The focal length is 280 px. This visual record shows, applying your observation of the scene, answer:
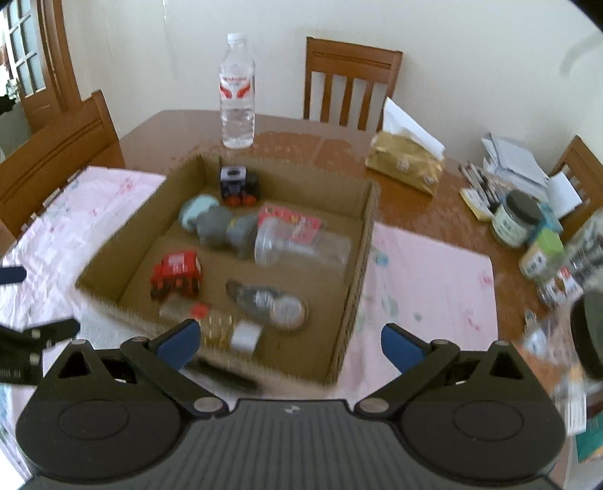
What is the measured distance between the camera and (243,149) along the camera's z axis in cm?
49.3

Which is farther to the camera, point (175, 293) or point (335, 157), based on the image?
point (335, 157)

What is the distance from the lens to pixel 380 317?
0.29 meters

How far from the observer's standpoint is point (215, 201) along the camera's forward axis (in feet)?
1.14

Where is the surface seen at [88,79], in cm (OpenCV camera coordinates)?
(-136.3, -120.5, 120.2)

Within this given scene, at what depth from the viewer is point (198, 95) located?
4.006 feet

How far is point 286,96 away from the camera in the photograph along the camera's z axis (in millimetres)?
1127

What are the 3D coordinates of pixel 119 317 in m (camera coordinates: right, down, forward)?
(-0.148, 0.050, 0.205)

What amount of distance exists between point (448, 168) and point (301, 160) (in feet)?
1.01

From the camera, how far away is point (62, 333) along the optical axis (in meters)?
0.14

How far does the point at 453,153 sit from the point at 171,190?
1.24 metres

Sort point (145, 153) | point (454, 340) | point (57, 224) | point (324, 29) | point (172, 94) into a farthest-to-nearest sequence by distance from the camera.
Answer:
point (172, 94)
point (324, 29)
point (145, 153)
point (57, 224)
point (454, 340)

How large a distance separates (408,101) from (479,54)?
40.7 centimetres

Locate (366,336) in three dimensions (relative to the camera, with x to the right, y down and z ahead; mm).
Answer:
(76, 79, 273)

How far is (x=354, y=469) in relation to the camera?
37mm

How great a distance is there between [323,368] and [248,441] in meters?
0.21

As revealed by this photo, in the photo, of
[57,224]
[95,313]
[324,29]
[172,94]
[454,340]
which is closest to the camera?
[95,313]

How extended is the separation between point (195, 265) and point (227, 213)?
7.1 centimetres

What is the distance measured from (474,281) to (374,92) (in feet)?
3.17

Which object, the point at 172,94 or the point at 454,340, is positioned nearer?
the point at 454,340

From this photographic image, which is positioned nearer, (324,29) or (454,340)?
(454,340)

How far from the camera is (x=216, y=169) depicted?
1.204ft

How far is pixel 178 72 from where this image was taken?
44.41 inches
